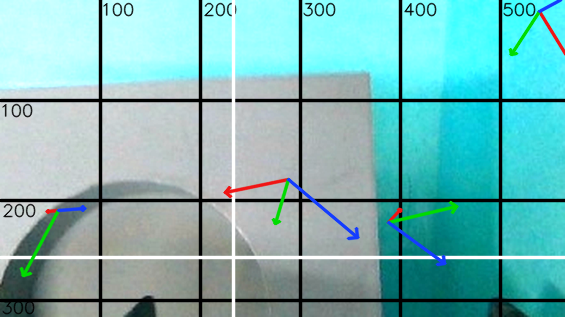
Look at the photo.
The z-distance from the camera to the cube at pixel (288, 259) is 11.6 cm.
